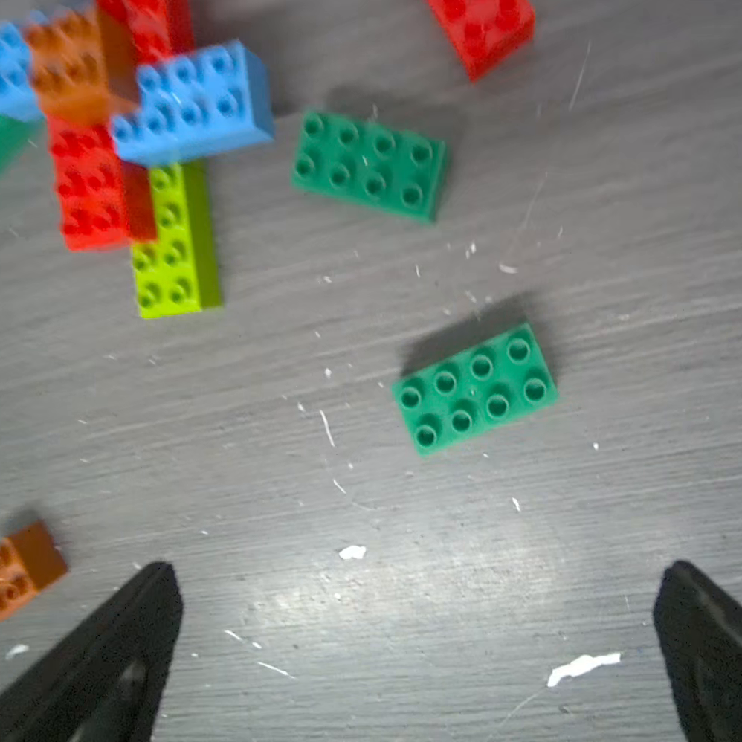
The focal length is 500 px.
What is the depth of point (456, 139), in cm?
21.8
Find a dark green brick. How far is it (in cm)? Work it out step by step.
Pixel: (475, 389)
Endpoints: (405, 421), (545, 359)
Size in pixels = √((545 − 405)² + (421 − 359)²) = 153 px
Actual size ≈ 6.3 cm
Depth = focal length × actual size / size in pixels = 500 × 6.3 / 153 = 20.6 cm
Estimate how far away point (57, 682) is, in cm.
6.5
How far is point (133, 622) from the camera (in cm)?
7.9
